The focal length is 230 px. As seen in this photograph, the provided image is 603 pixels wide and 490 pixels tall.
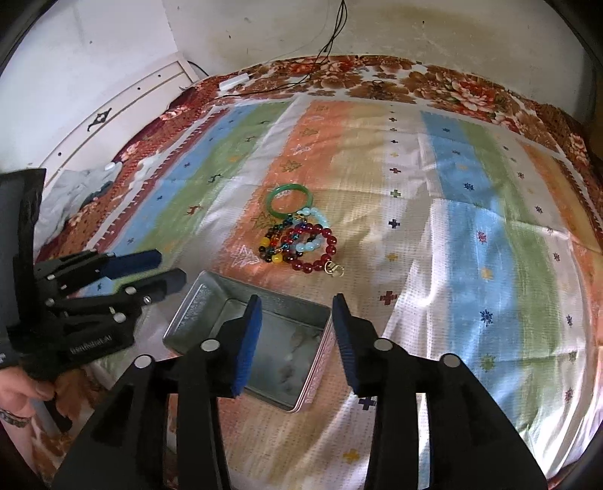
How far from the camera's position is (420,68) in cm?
58.8

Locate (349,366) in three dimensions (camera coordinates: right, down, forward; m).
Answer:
(0.017, 0.042, 0.073)

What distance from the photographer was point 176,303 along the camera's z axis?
0.900ft

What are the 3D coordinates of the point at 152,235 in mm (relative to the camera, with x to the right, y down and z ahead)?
(-275, -21, 367)

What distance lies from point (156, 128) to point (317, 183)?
0.788 metres

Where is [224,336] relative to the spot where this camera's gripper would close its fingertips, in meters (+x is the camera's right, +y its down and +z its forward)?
(-0.031, -0.001, -0.046)

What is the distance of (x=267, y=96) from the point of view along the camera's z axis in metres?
0.690

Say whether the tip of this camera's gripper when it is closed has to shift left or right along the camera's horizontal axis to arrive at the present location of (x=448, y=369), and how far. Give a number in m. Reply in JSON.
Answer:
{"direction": "right", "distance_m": 0.049}

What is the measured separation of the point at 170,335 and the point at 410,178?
40.1cm

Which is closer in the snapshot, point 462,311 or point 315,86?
point 462,311

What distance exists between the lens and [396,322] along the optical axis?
0.719 feet

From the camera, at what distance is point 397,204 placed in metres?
0.320

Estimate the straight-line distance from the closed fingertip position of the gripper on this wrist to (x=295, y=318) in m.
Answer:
0.113

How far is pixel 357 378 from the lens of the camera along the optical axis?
0.204 ft

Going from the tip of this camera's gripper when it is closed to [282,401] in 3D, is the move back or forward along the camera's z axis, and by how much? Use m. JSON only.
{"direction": "forward", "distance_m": 0.064}

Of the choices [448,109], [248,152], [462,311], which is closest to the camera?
[462,311]

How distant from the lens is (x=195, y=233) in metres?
0.347

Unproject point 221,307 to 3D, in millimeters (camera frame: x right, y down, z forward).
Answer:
(-95, 73, 260)

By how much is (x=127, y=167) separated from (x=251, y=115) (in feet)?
1.467

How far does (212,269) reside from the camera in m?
0.301

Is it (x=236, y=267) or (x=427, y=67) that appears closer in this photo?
(x=236, y=267)

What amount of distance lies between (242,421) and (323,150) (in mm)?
459

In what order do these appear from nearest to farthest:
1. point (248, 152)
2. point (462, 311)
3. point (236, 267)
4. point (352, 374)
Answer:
point (352, 374)
point (462, 311)
point (236, 267)
point (248, 152)

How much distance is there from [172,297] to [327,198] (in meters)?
0.271

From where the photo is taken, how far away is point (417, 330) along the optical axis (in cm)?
21.4

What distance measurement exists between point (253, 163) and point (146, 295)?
0.378 metres

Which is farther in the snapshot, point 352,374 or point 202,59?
point 202,59
